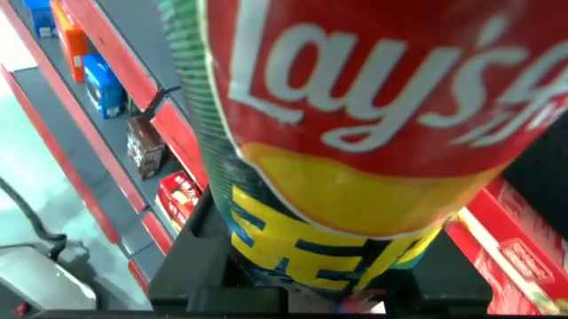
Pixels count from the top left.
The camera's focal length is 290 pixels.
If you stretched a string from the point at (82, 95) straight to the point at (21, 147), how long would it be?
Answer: 21.2 inches
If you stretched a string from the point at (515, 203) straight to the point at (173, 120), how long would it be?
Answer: 17.2 inches
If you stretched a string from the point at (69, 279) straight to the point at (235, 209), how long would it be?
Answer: 49.9 inches
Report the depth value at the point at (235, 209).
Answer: 2.5 inches
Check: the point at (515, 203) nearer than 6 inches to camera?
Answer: no
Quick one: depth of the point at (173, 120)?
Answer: 15.2 inches
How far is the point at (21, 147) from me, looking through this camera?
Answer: 42.7 inches
